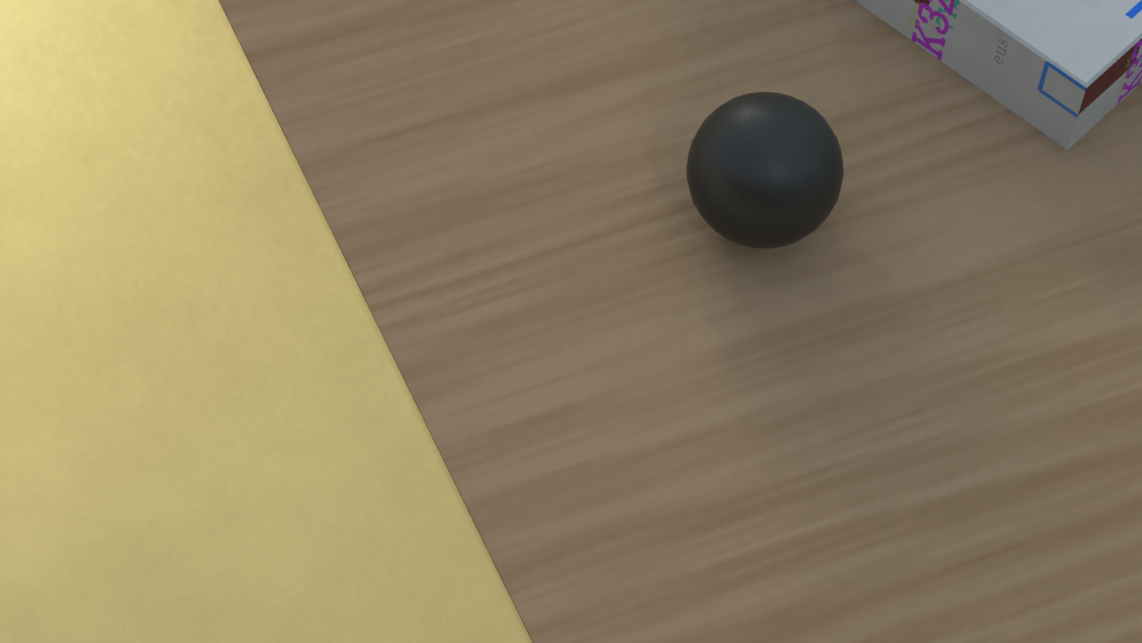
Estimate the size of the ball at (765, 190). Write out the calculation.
Real size ~ 3.9 cm
Edges: (765, 92), (765, 247)
Apparent size = 247 - 92 = 155 px
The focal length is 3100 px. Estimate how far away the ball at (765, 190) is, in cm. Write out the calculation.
Distance = focal length * real size / apparent size = 3100 * 3.9 / 155 = 78.0 cm
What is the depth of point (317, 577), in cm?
73.6
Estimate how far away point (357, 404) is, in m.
0.765
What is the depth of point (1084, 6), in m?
0.818
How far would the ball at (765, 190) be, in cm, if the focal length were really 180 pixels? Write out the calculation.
Distance = focal length * real size / apparent size = 180 * 3.9 / 155 = 4.5 cm
